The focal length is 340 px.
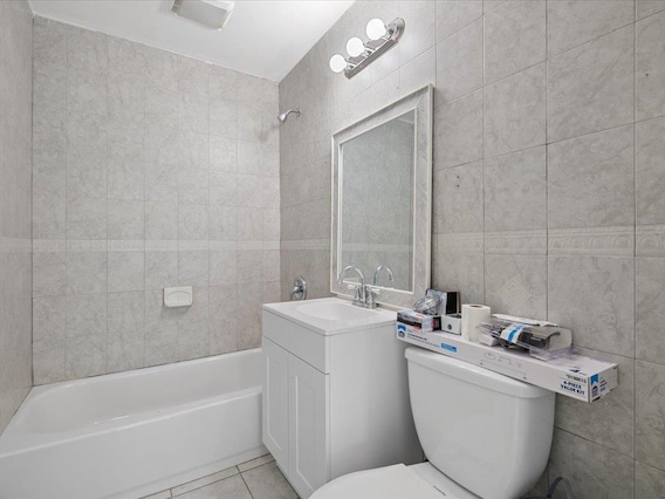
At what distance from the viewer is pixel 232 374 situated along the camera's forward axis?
8.18 ft

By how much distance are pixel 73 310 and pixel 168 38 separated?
6.02 feet

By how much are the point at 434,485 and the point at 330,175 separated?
1.61 metres

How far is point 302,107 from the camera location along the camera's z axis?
94.4 inches

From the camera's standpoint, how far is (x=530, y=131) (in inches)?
42.5

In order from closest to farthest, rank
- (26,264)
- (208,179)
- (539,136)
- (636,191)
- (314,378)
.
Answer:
(636,191) < (539,136) < (314,378) < (26,264) < (208,179)

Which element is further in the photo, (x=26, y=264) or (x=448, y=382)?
(x=26, y=264)

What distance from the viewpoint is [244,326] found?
2.62 m

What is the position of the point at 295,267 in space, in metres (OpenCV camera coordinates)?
(-0.28, 0.14, 2.52)

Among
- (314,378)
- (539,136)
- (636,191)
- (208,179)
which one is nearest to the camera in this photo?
(636,191)

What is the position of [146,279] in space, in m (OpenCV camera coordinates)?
(-1.25, 0.20, 2.27)

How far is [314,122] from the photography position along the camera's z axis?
226 cm

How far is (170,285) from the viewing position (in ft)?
7.68

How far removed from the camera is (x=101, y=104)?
2125mm

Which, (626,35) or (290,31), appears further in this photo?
(290,31)

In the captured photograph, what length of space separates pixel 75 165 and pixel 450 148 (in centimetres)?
216

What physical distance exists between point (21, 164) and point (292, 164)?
5.09 feet

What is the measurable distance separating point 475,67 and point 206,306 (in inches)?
85.8

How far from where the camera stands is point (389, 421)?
134cm

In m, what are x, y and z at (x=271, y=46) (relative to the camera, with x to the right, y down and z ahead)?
(-0.42, -1.37, 2.28)

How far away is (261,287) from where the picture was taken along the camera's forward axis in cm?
269

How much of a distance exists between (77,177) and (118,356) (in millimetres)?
1158

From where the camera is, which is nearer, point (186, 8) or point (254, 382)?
point (186, 8)
